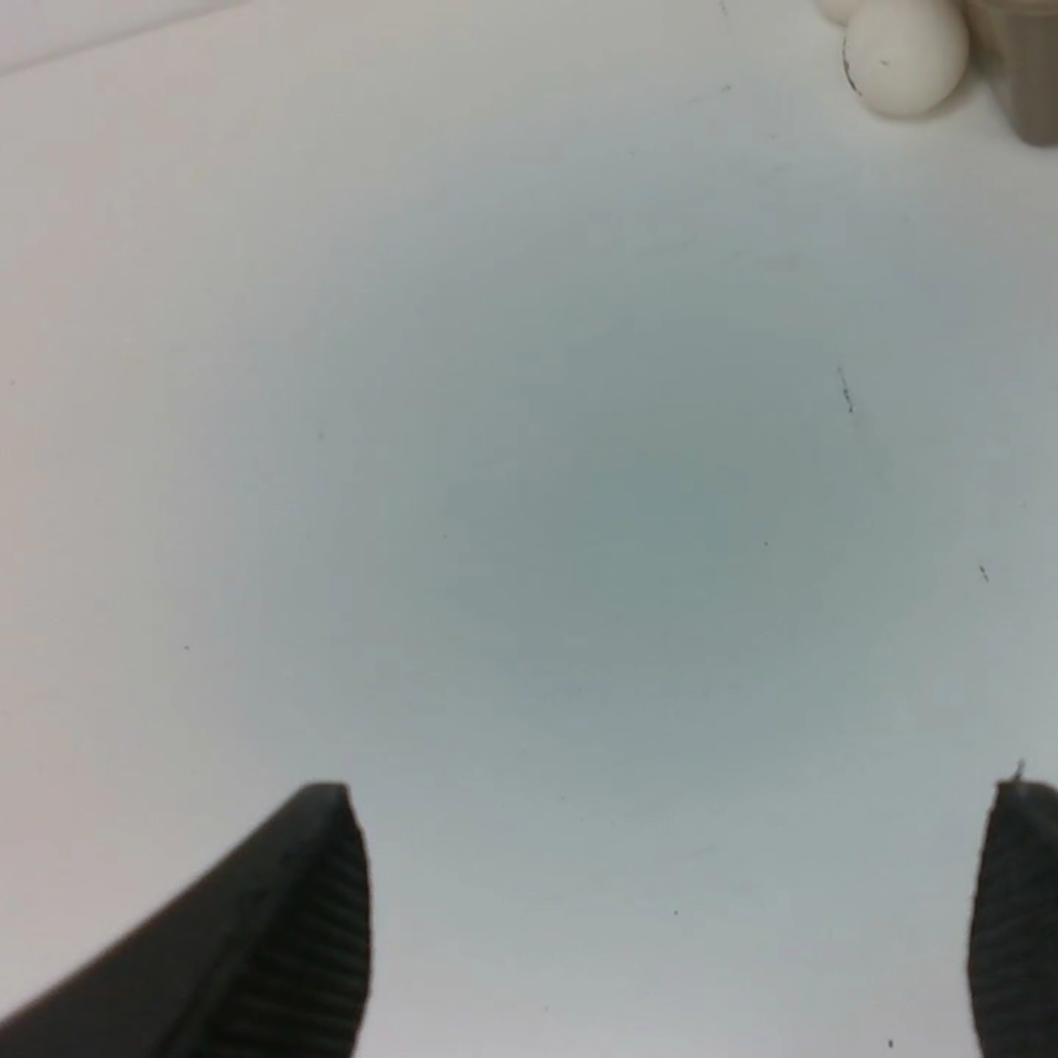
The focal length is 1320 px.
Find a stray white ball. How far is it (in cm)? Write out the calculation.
Pixel: (925, 68)
Edge pixels: (844, 58), (967, 58)
Size in the image = 967 - 844 = 123 px
True size: about 3.8 cm
Distance = focal length * true size / size in the image = 1320 * 3.8 / 123 = 40.8 cm
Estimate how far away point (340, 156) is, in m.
0.476
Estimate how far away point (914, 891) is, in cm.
32.2
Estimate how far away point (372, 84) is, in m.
0.491
